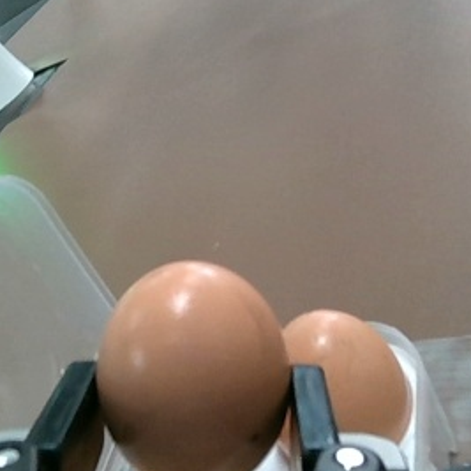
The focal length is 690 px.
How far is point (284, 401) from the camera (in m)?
0.146
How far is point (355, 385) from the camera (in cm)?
18.5
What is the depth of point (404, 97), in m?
0.392
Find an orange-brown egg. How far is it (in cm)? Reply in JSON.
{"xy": [194, 371], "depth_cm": 13.7}
